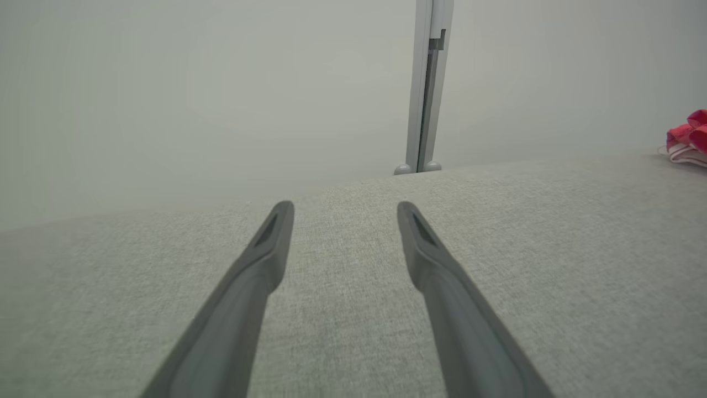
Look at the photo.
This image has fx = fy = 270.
> Need the closer of pixel (385,111) and pixel (93,360) to the camera. Tell me briefly.
Looks like pixel (93,360).
> How far from the camera would you say pixel (524,192) is? Report lengths in cm. Answer in a sentence.
It's roughly 24.2 cm from the lens.
> Pixel (163,186) — depth? Report lengths in cm. Tell me briefly.
Close to 54.7 cm.
> Depth reading at pixel (235,29)? Report lengths in cm. Answer in a sentence.
I'd say 43.7 cm.
> what is distance of pixel (351,198) to the camera
Report lengths in cm. Tell me briefly.
Around 25.1 cm.
